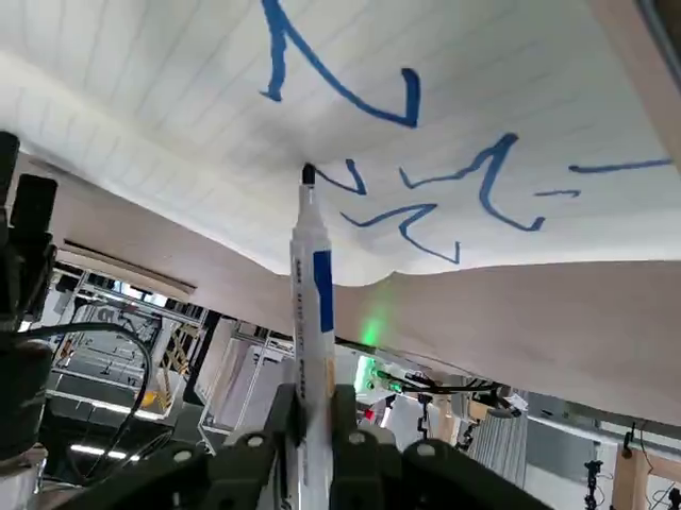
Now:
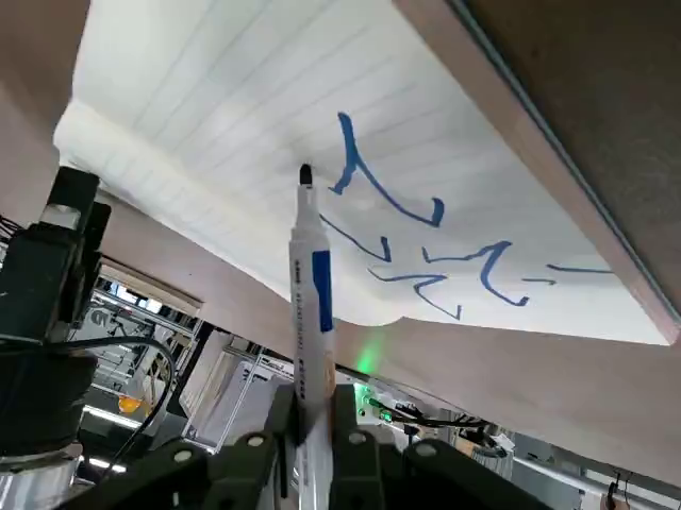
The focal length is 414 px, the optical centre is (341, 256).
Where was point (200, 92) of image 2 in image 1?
out of view
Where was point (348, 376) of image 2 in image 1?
[353, 350]
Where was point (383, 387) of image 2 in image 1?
[390, 358]
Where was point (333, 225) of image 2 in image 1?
[286, 153]
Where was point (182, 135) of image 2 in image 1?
[60, 37]
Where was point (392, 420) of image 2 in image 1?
[402, 390]
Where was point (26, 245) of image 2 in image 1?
out of view
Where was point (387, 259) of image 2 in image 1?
[361, 191]
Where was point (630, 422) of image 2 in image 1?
[659, 370]
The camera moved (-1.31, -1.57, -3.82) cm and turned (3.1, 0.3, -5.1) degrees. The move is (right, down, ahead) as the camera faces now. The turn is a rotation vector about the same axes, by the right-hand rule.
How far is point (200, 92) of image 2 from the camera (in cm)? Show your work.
In image 1: out of view, so can't triangulate
Depth by eye ~ 12.5 cm
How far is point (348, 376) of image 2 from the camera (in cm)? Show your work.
In image 1: (353, 350)
Lens distortion: small
With the camera's turn undone = (353, 350) rotated by (-3.1, -0.3, 5.1) degrees = (341, 374)
Shift in x = 341 - 348 = -7 px, too small to triangulate
Depth by eye ~ 88.9 cm
